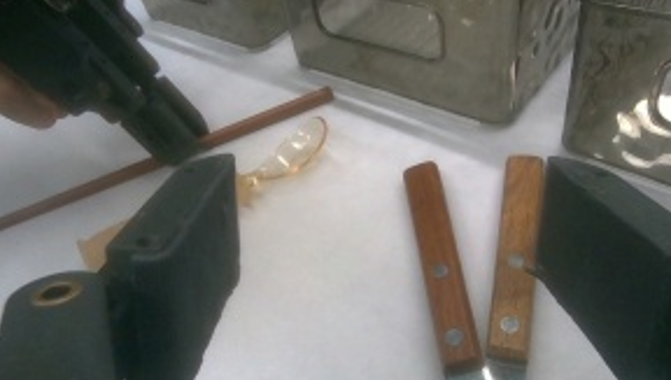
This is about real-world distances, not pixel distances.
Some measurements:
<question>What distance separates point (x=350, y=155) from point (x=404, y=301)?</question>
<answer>3.6 in</answer>
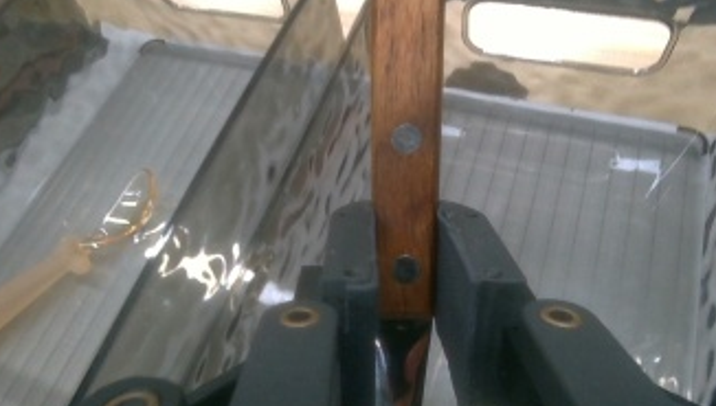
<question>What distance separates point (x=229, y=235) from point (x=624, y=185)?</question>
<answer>7.0 in</answer>
